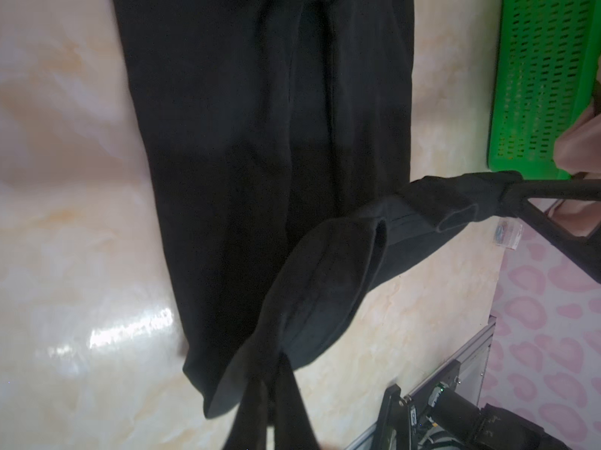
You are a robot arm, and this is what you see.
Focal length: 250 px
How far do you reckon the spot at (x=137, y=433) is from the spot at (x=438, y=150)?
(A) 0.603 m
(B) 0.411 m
(B) 0.411 m
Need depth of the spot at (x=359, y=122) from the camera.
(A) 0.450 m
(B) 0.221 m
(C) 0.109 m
(B) 0.221 m
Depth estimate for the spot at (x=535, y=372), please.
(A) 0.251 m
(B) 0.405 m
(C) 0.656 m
(C) 0.656 m
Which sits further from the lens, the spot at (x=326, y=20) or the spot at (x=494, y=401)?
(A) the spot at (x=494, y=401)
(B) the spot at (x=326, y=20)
(A) the spot at (x=494, y=401)
